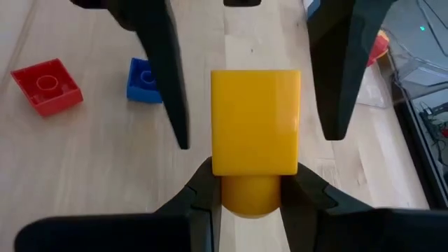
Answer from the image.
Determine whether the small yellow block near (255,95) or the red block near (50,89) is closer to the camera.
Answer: The small yellow block
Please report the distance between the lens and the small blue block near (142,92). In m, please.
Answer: Around 0.195 metres
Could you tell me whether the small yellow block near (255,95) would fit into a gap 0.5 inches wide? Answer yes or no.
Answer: No
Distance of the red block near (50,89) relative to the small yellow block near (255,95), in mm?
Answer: Around 165 millimetres
